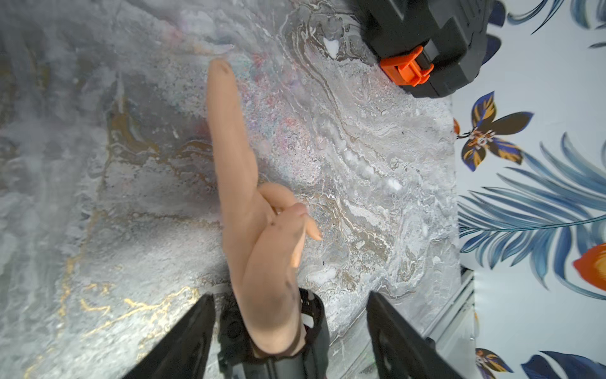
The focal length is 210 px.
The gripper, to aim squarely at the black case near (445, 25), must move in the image up.
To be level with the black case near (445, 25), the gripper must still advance 19.7 cm.
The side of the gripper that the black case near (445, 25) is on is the right.
